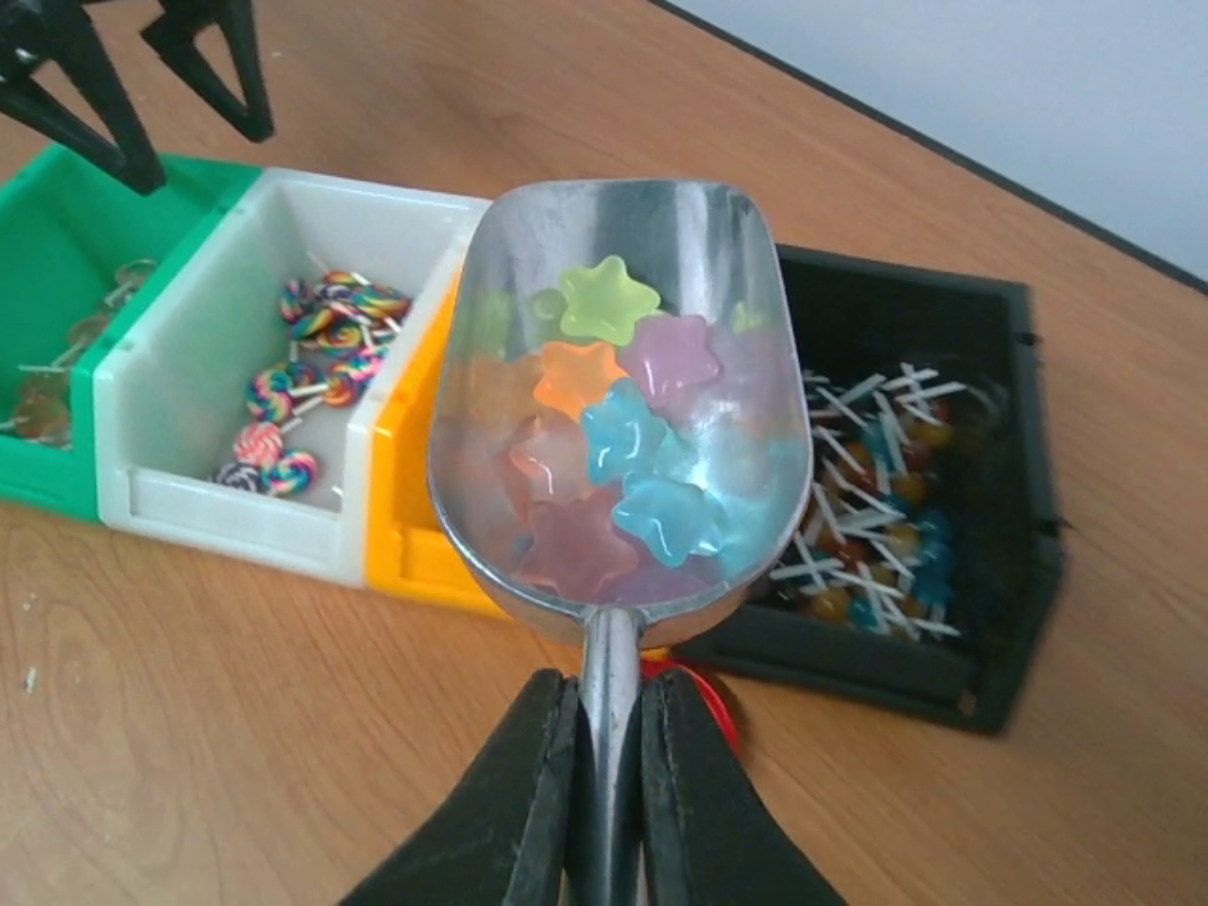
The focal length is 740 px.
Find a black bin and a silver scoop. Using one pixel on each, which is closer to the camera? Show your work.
Black bin: pixel (865, 316), depth ≈ 33.8 cm
Silver scoop: pixel (689, 236), depth ≈ 14.7 cm
Depths: 14.7 < 33.8
Answer: silver scoop
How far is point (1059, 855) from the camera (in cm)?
25.9
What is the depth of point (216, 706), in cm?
29.3
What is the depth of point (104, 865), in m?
0.261
